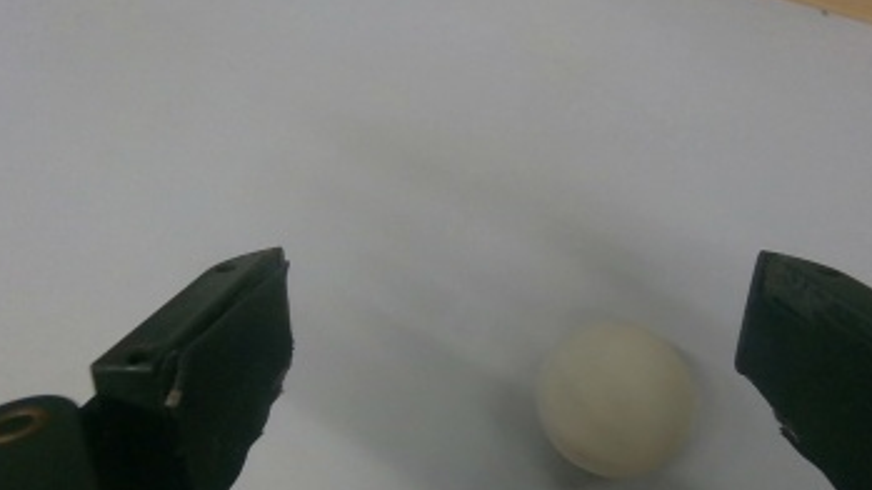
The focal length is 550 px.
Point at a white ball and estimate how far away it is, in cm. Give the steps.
Location: (615, 388)
Opposite edges: (538, 400), (693, 400)
Apparent size = 693 - 538 = 155 px
True size ≈ 3.8 cm
Distance = focal length × true size / apparent size = 550 × 3.8 / 155 = 13.5 cm
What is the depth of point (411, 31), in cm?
24.0
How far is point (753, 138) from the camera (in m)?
0.204
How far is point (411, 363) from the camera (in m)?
0.172
